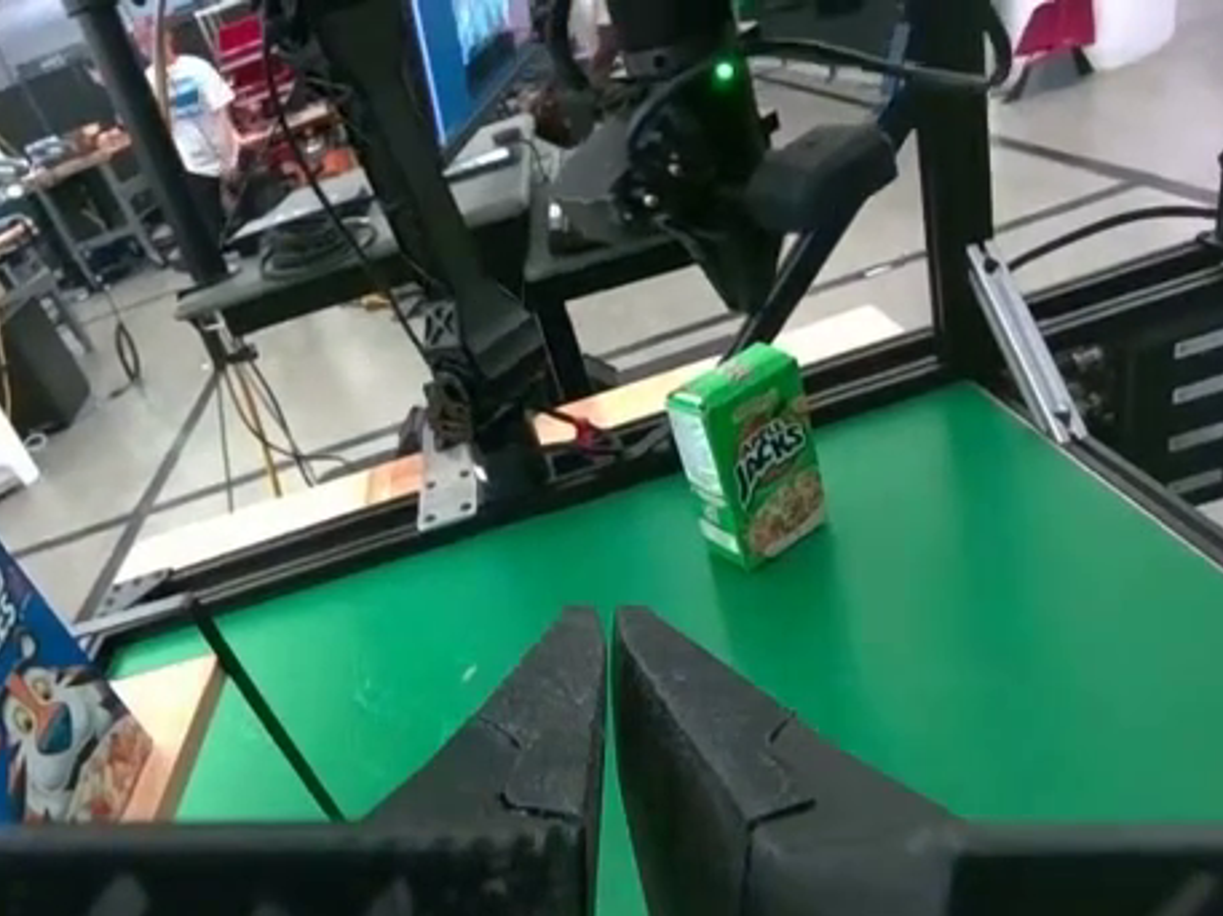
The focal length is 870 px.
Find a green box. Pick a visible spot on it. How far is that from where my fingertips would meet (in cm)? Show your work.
Where the fingertips would meet: at (606, 642), depth ~ 11.0 cm
Green box: at (737, 411), depth ~ 51.8 cm
Ahead = object depth - fingertip depth = 51.8 - 11.0 = 40.8 cm
Right of the fingertips ~ 11.6 cm
Down from the fingertips ~ -6.6 cm
Distance = sqrt(ahead**2 + right**2 + down**2) = sqrt(40.8**2 + 11.6**2 + (-6.6)**2) = 42.9 cm
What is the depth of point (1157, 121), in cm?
326.5
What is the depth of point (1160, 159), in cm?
299.8
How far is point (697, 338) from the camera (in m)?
2.83
